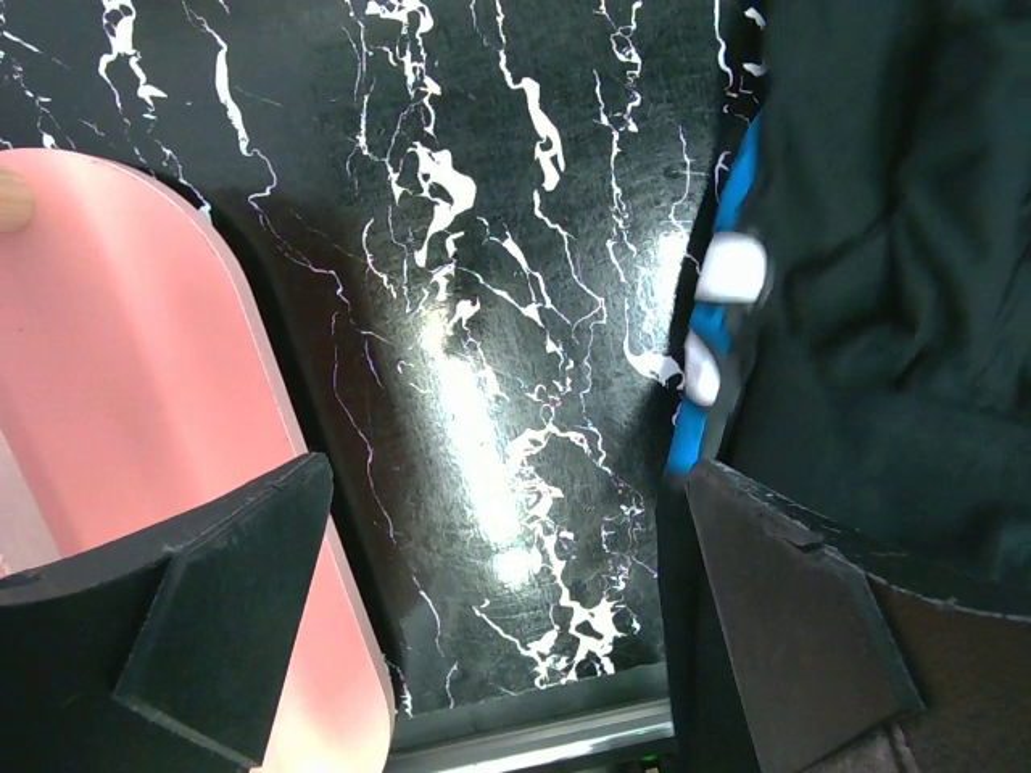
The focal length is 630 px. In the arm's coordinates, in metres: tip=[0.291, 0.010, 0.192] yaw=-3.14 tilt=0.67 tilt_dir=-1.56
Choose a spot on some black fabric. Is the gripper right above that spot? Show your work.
Black fabric: pixel (886, 414)
Where the gripper would land: (516, 360)
Gap right in the picture ≈ 0.192 m
Gap up in the picture ≈ -0.023 m
Picture right, in the arm's axes = (cos(yaw), sin(yaw)) = (cos(-3.14), sin(-3.14)) = (-1.000, -0.002)
Picture up, in the arm's axes = (-sin(yaw), cos(yaw)) = (0.002, -1.000)
Move = gap right × picture right + gap up × picture up = 0.192 × (-1.000, -0.002) + (-0.023) × (0.002, -1.000) = (-0.192, 0.023) m
New position = tip + move = (0.291, 0.010) + (-0.192, 0.023) = (0.099, 0.033) m
Length of the move = √((-0.192)² + 0.023²) = 0.193 m
Lined up (within 0.02 m)? 0.193 ≥ 0.02, so no
